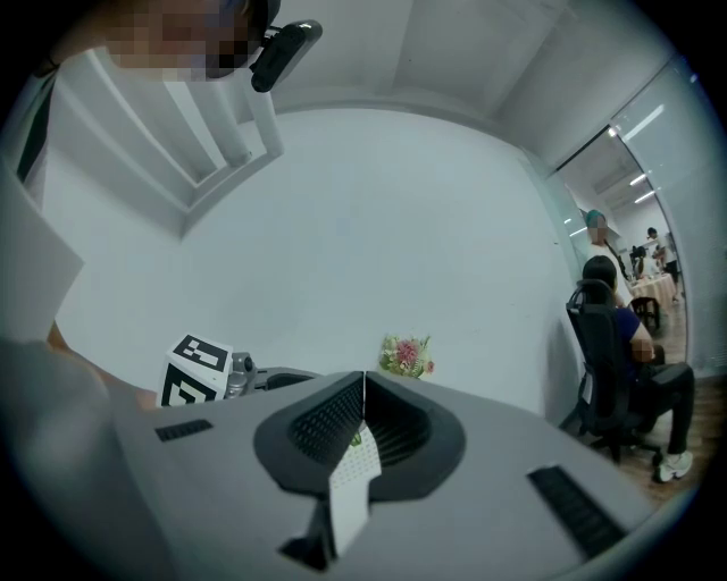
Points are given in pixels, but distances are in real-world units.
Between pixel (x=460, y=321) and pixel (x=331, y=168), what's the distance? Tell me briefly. Around 0.869 meters.
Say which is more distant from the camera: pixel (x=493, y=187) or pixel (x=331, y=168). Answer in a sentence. That would be pixel (x=493, y=187).
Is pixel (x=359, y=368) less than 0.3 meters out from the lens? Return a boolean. false
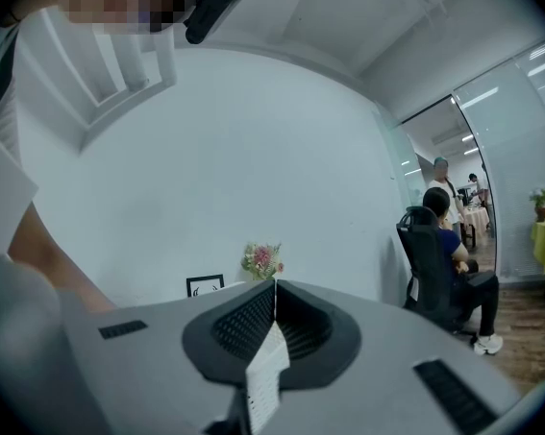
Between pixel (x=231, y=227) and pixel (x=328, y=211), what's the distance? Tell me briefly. Around 0.524 meters.
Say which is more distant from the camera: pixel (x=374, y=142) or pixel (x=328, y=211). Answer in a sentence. That would be pixel (x=374, y=142).
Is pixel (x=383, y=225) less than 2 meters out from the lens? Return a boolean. true
